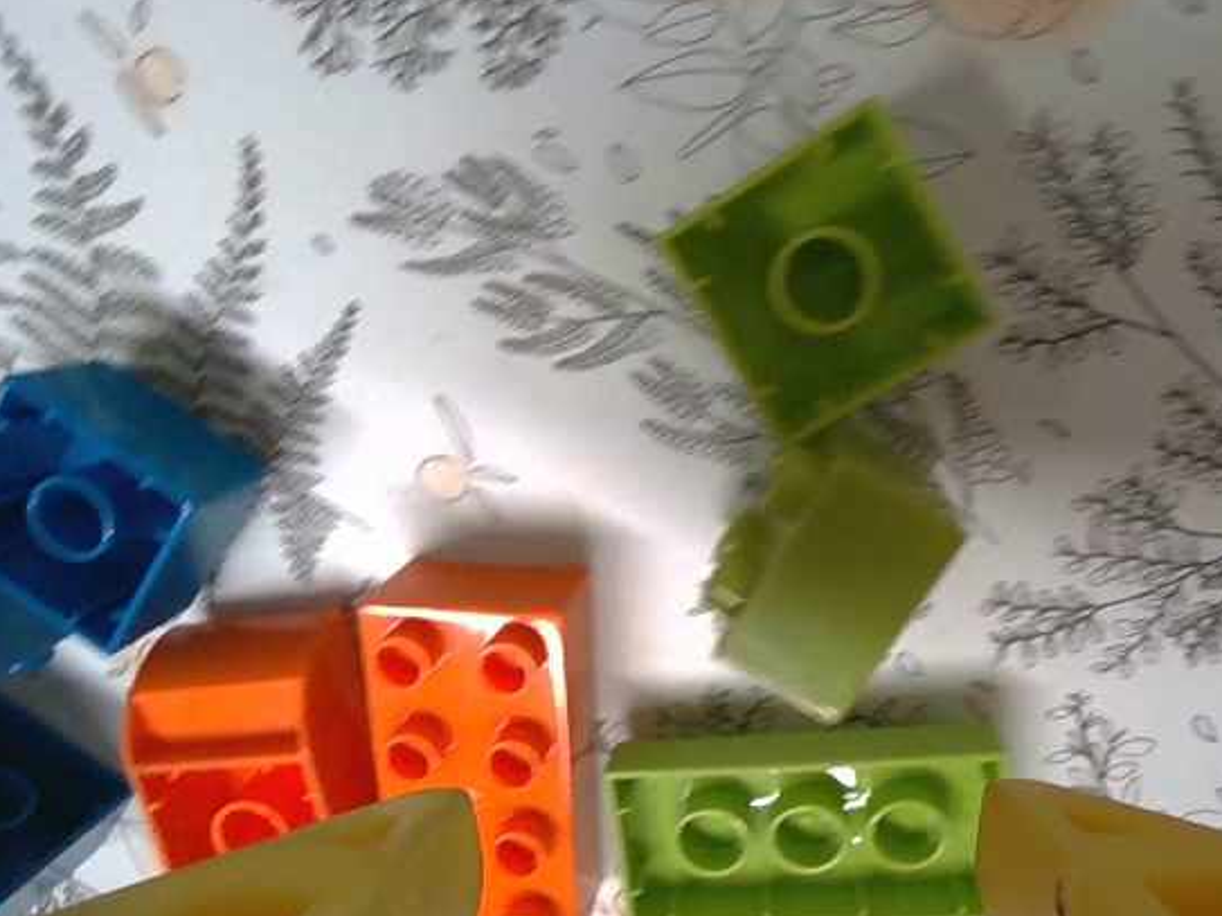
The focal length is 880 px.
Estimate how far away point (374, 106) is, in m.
0.130
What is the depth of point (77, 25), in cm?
13.0
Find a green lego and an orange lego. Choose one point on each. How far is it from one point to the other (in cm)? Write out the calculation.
Green lego: at (804, 827), depth ≈ 14.7 cm
Orange lego: at (473, 649), depth ≈ 13.1 cm
Gap in the image plane ≈ 6.0 cm
Depth gap = 14.7 − 13.1 = 1.6 cm
Distance = √(gap in the image plane² + depth gap²) = √(6.0² + 1.6²) = 6.2 cm
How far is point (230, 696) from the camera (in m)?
0.137
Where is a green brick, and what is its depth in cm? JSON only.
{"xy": [824, 575], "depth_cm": 11.0}
